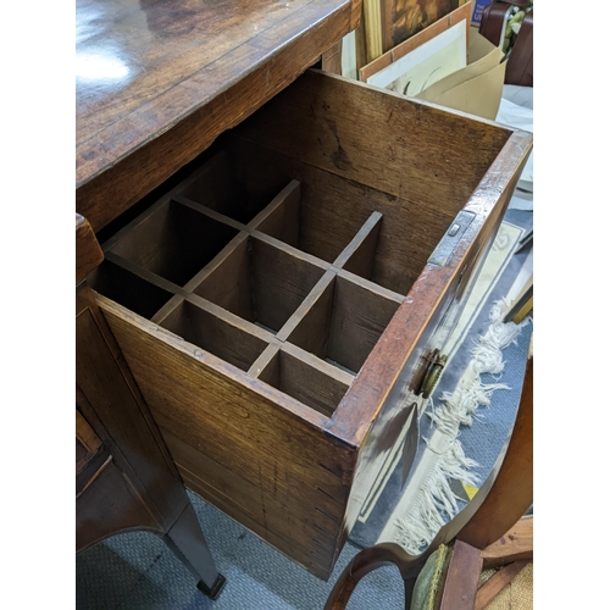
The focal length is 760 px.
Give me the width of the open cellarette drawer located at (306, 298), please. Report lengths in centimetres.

about 36.5 centimetres

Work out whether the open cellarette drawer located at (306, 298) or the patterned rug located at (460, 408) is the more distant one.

the patterned rug

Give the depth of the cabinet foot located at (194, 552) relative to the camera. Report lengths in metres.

about 0.986 metres

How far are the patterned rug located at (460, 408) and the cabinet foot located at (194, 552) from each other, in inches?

about 19.9 inches

